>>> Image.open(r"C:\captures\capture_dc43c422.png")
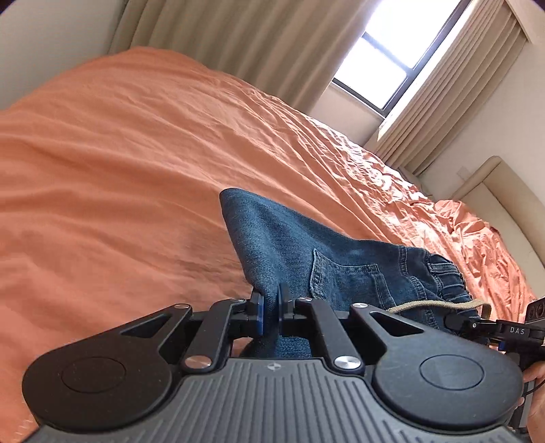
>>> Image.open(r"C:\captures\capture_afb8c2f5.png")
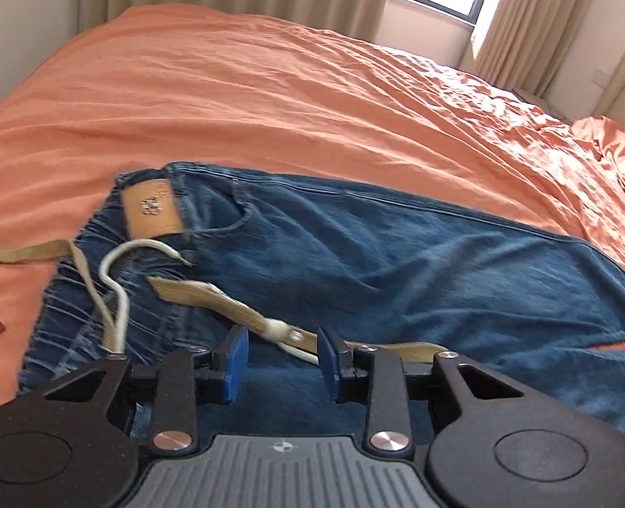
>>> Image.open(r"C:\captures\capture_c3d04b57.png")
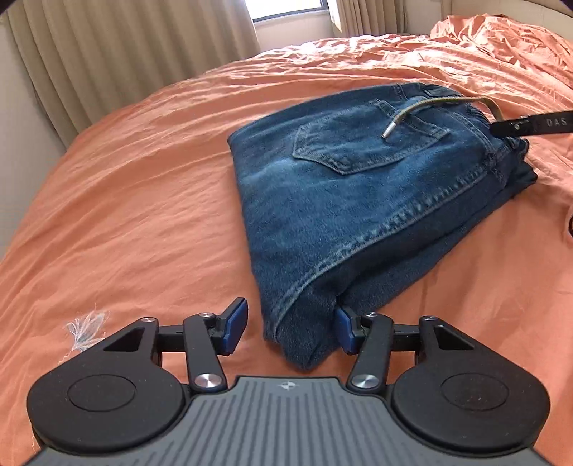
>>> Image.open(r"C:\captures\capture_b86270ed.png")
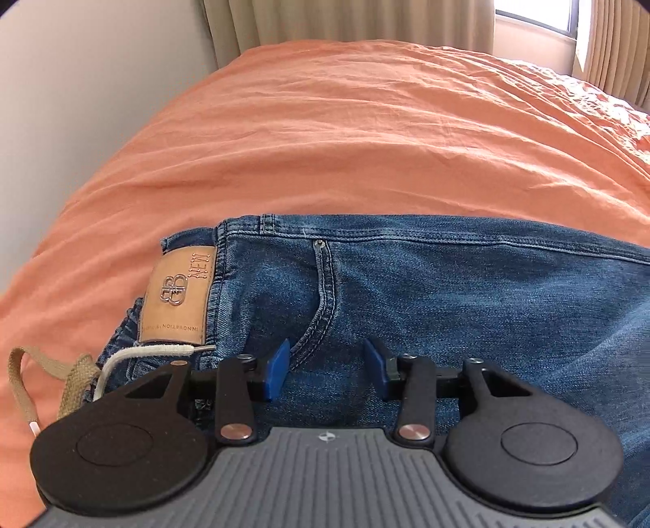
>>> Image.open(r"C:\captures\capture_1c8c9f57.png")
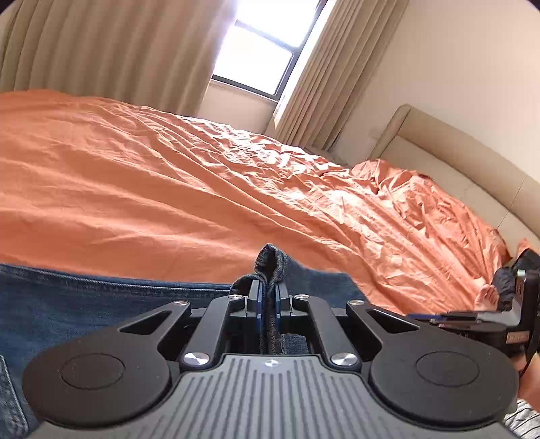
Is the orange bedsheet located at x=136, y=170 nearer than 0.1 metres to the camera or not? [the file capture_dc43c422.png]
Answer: No
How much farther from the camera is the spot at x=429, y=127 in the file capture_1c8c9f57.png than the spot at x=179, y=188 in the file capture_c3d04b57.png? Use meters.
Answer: 0.995
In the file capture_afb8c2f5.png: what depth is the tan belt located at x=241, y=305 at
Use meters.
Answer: 0.251
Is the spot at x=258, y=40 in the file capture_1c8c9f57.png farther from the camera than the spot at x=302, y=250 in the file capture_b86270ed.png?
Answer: Yes
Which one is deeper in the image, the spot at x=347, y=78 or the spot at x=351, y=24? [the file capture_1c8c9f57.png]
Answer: spot at x=347, y=78
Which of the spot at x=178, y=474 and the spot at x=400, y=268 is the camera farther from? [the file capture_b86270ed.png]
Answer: spot at x=400, y=268
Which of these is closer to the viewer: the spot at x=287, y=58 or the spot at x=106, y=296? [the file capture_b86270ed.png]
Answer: spot at x=106, y=296
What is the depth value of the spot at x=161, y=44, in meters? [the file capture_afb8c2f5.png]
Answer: 0.588
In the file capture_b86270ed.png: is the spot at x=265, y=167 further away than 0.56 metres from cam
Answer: No
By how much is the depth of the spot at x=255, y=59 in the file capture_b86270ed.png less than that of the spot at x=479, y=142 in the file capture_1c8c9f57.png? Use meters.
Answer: 0.453
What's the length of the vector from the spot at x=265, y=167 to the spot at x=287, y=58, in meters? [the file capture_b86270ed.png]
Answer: 0.490
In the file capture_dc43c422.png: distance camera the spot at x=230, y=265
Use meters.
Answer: 0.325
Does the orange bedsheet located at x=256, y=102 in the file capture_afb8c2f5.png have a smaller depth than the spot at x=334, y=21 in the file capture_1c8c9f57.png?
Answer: Yes
